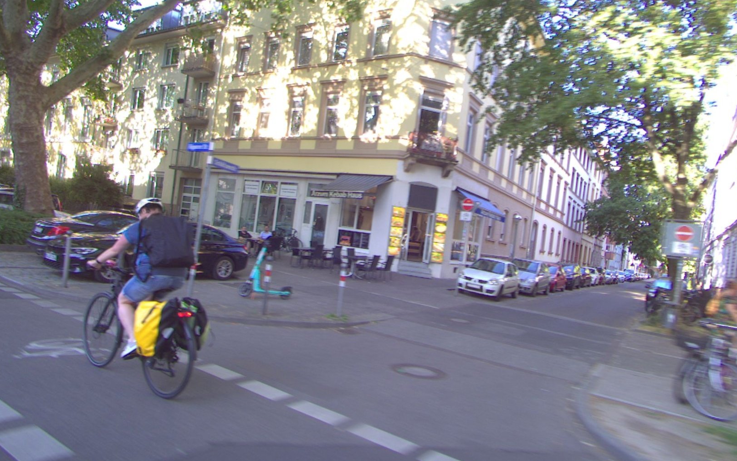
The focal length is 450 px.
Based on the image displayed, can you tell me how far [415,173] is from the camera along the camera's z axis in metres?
19.9

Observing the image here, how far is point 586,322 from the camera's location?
510 inches

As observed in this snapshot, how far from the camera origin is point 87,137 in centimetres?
3584

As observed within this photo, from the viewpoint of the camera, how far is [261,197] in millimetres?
24680

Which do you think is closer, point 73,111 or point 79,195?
point 79,195

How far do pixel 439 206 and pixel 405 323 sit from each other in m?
11.6

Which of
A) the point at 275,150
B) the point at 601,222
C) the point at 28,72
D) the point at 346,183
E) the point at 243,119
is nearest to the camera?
the point at 28,72

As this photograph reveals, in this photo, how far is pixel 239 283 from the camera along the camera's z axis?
11.7m

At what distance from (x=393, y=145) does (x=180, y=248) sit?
1681cm

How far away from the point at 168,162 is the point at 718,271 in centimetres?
4028

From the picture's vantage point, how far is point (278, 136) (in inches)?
949

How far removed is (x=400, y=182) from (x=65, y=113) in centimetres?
3299

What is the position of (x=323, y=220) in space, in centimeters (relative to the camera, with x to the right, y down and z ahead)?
(-256, -51, 2601)

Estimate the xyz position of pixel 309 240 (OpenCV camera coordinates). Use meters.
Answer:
(-2.90, 0.48, 22.36)

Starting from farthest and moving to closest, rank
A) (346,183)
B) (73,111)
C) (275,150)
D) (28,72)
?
(73,111) > (275,150) > (346,183) > (28,72)

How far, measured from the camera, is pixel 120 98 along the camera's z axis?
111 ft

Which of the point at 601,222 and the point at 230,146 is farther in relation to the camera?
the point at 601,222

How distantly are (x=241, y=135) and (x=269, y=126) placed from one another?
2.30 metres

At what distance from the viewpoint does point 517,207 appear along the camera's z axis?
28.7m

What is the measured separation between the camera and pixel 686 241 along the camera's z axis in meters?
11.1

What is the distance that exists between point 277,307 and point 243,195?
17.4 m

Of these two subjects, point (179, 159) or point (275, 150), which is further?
point (179, 159)

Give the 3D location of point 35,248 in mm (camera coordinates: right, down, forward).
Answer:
(-8247, 442, 11660)
